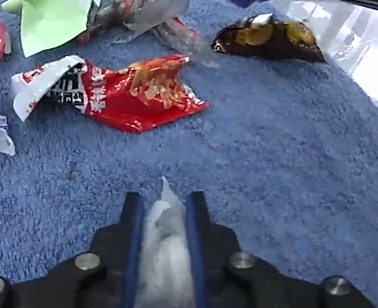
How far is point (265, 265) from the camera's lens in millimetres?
81

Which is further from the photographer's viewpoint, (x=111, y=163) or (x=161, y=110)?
(x=161, y=110)

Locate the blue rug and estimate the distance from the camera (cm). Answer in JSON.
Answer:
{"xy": [272, 163], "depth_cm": 18.3}

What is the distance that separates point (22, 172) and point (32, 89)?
0.04 meters

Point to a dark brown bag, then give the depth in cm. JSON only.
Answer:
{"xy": [267, 40], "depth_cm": 23.3}

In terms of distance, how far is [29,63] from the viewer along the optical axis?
0.568ft

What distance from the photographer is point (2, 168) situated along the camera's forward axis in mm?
132

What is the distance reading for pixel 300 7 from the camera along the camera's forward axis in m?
1.67

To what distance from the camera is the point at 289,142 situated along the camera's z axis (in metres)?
0.20

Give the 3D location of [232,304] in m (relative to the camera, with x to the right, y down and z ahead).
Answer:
(0.012, 0.038, 0.073)

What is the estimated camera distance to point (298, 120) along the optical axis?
21.3cm

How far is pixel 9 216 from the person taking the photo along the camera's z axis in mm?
121

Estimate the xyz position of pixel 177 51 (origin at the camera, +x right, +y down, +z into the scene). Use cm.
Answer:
(-0.8, -7.4, 21.8)

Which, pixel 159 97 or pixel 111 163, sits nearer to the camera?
pixel 111 163

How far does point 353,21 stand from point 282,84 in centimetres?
223.5

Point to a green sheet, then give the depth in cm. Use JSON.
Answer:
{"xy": [57, 9], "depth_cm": 16.9}

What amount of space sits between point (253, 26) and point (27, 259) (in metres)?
0.22

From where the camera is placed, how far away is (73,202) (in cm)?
13.5

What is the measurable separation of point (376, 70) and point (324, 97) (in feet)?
5.45

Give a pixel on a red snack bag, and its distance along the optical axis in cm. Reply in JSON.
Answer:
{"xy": [119, 97], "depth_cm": 15.5}

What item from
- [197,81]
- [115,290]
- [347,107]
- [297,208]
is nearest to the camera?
[115,290]

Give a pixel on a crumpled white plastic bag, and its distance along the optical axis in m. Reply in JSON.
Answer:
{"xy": [165, 255], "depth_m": 0.099}
